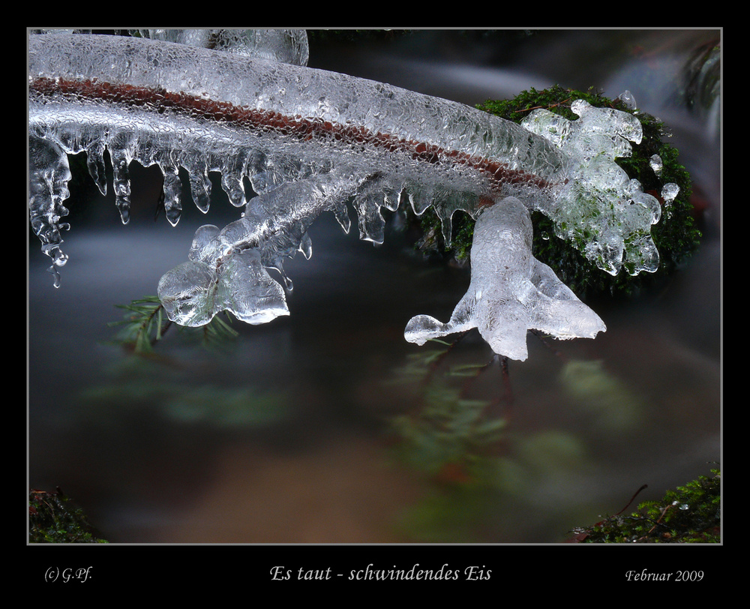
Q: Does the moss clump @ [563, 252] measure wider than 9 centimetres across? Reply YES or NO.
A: YES
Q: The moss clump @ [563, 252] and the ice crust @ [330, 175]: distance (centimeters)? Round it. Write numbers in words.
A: Twelve centimetres
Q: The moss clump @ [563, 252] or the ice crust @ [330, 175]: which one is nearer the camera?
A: The ice crust
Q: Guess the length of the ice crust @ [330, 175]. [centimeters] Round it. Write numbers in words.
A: Twenty-five centimetres
